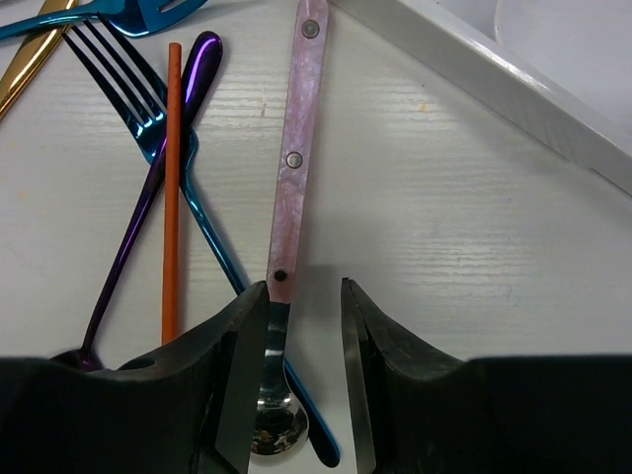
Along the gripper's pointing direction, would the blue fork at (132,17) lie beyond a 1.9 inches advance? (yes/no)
yes

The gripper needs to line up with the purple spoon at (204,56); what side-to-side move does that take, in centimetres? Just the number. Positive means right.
-3.7

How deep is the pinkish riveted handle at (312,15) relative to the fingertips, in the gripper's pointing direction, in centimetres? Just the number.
7.1

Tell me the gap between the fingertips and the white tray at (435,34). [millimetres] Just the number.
96

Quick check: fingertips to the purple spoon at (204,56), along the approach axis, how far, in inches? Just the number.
2.6

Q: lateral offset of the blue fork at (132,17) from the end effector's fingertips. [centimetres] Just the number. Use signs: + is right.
-6.4

